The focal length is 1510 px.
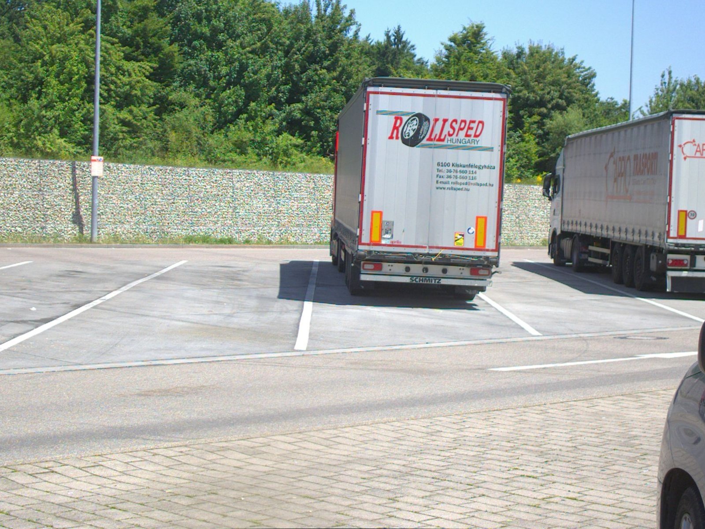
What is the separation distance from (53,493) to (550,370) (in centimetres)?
964

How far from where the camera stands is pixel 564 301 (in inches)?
1185

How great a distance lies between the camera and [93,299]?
25.3 meters

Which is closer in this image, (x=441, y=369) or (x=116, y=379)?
(x=116, y=379)

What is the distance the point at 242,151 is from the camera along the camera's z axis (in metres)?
55.7

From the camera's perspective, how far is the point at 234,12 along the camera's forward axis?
189ft

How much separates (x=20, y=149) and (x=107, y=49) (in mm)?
6076

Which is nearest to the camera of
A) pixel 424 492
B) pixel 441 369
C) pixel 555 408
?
pixel 424 492

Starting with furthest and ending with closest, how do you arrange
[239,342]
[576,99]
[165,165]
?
[576,99] > [165,165] > [239,342]

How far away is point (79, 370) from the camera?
16252 mm

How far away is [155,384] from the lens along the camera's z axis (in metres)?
14.5

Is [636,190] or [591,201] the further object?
[591,201]

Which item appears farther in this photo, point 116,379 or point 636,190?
point 636,190

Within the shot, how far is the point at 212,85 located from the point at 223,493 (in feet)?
162

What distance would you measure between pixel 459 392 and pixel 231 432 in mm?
3644

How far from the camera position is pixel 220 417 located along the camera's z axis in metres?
11.9

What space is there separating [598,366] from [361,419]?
6139mm

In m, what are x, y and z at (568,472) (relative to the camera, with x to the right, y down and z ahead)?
(1.28, 1.22, 8.94)

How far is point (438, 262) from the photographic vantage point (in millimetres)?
30255

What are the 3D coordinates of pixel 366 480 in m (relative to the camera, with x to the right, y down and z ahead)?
(0.08, 1.20, 8.44)

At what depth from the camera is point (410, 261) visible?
28054 millimetres

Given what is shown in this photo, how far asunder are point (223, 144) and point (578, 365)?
39156 millimetres

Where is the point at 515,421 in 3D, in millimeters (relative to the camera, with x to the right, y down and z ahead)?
(1181, 1129, 10945)
